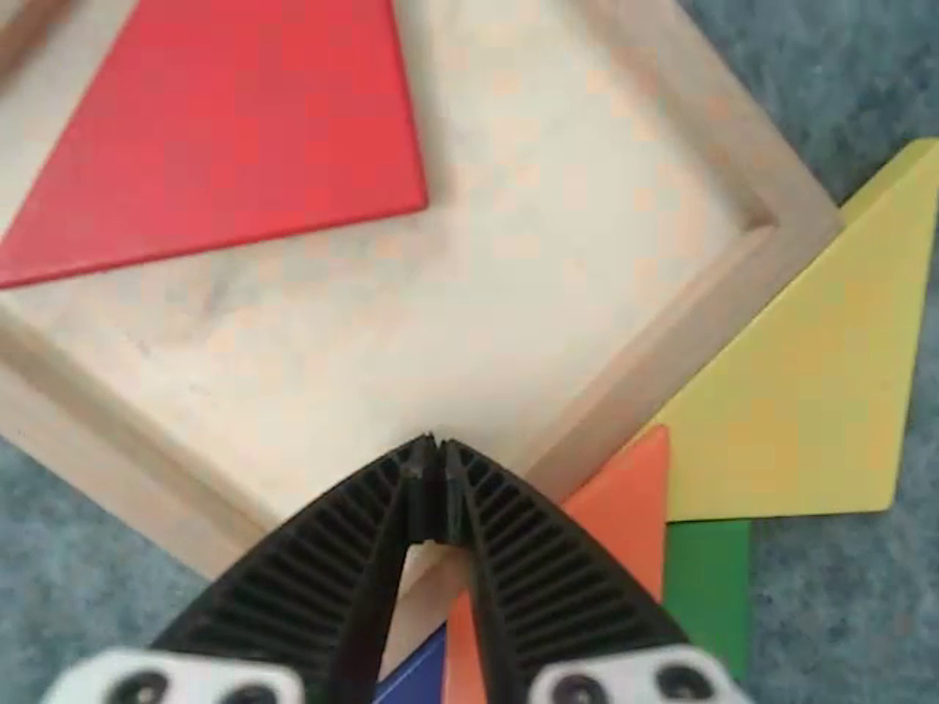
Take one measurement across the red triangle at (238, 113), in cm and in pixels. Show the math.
True size ~ 5.7 cm
Edge pixels: (55, 147), (405, 83)
Size in the image = sqrt((405 - 55)**2 + (147 - 83)**2) = 356 px
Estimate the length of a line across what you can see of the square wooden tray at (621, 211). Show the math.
True size ~ 12.8 cm
Edge pixels: (118, 515), (726, 69)
Size in the image = sqrt((726 - 118)**2 + (515 - 69)**2) = 754 px
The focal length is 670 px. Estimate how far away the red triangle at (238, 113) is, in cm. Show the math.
Depth = focal length * true size / size in the image = 670 * 5.7 / 356 = 10.7 cm
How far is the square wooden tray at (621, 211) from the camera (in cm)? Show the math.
Depth = focal length * true size / size in the image = 670 * 12.8 / 754 = 11.4 cm
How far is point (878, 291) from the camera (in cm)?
12.4
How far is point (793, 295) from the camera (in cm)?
12.3
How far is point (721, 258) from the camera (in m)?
0.123
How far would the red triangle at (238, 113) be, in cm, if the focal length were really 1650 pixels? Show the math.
Depth = focal length * true size / size in the image = 1650 * 5.7 / 356 = 26.4 cm
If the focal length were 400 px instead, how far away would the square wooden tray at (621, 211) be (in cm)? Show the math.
Depth = focal length * true size / size in the image = 400 * 12.8 / 754 = 6.8 cm
